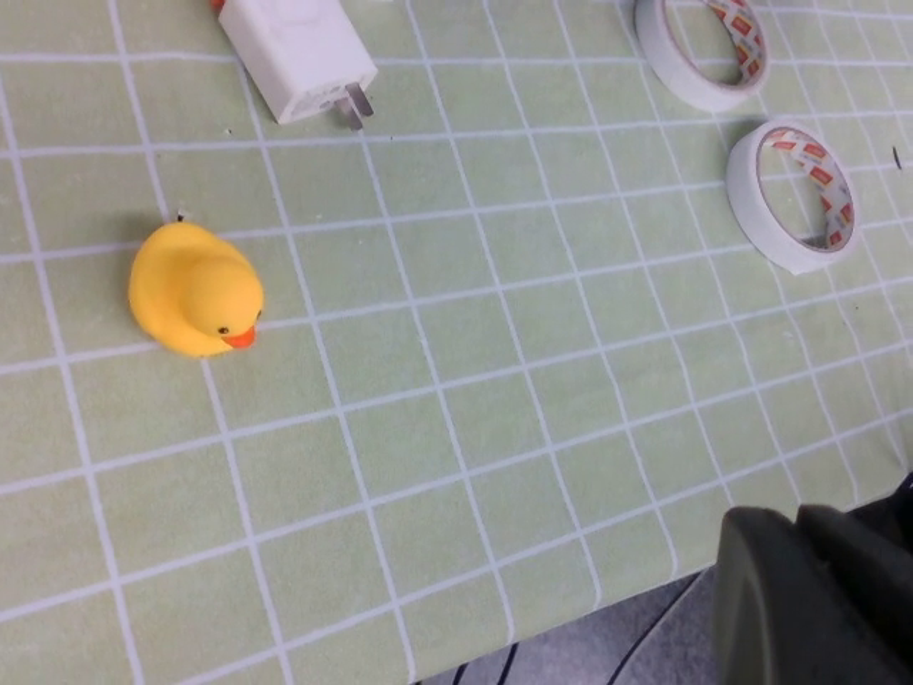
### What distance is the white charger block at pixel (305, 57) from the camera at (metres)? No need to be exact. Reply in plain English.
From the viewpoint of this photo, the white charger block at pixel (305, 57) is 0.36 m away.

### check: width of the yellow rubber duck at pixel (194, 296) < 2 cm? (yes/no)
No

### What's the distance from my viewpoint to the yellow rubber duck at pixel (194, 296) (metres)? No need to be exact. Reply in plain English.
The estimated depth of the yellow rubber duck at pixel (194, 296) from the camera is 0.30 m.

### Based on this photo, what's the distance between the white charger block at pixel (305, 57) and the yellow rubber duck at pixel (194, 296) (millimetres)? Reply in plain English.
As the crow flies, the white charger block at pixel (305, 57) to the yellow rubber duck at pixel (194, 296) is 124 mm.

